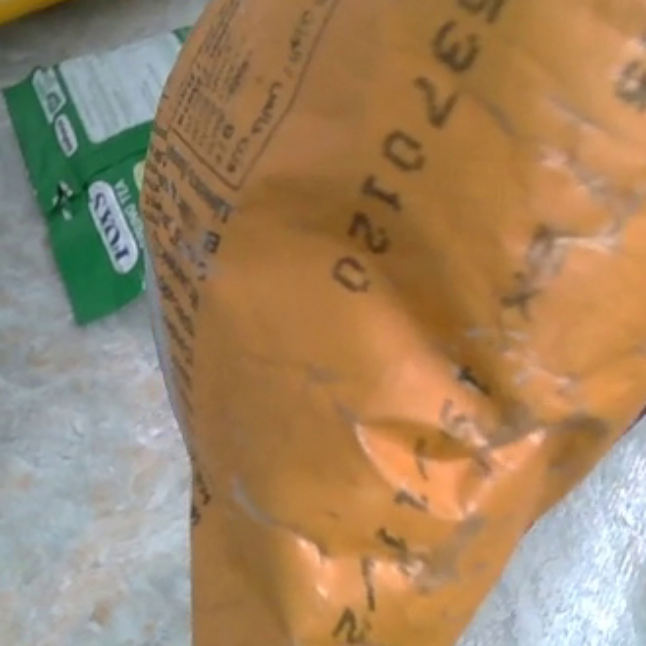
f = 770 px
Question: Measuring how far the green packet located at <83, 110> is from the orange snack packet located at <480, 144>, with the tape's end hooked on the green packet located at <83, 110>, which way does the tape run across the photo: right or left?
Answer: right

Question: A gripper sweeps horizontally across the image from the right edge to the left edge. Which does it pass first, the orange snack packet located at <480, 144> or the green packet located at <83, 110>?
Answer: the orange snack packet

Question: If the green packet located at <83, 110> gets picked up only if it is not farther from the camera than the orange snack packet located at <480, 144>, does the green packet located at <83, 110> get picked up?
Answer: no

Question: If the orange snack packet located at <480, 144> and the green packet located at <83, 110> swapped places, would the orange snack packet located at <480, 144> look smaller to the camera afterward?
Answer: yes

